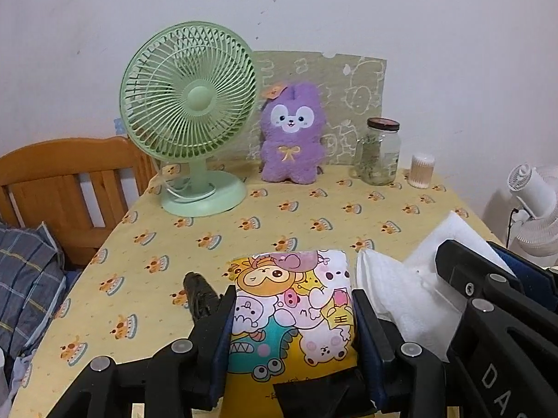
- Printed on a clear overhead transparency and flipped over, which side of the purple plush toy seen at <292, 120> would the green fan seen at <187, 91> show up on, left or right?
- Right.
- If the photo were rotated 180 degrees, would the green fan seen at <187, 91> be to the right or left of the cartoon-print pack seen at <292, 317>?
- Right.
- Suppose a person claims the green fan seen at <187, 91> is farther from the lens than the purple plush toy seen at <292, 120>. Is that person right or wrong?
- Wrong.
